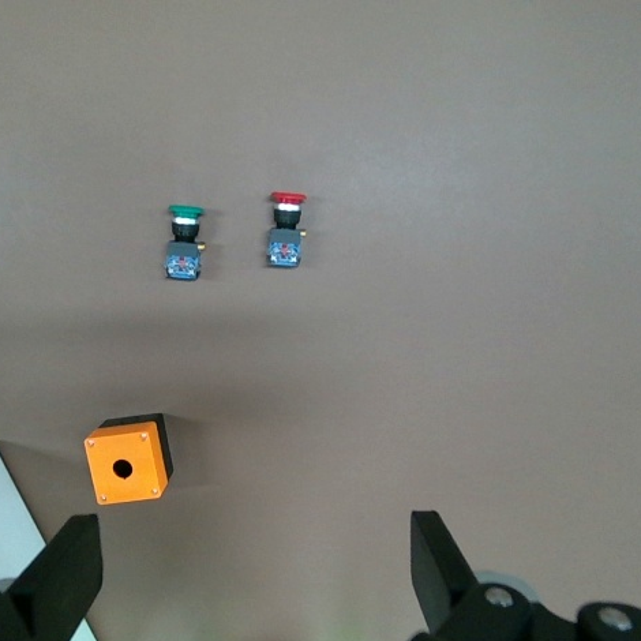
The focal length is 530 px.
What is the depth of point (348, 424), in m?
0.63
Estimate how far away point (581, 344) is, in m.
0.60
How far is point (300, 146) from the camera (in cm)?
57.1
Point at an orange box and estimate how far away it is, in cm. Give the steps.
Pixel: (128, 449)
Endpoints: (89, 466), (170, 452)
Size in pixels = √((170 − 89)² + (466 − 452)²) = 82 px
Actual size ≈ 8.9 cm
Distance = focal length × actual size ÷ size in pixels = 530 × 8.9 ÷ 82 = 57.5 cm
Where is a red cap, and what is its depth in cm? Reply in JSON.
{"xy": [282, 197], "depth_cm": 55.9}
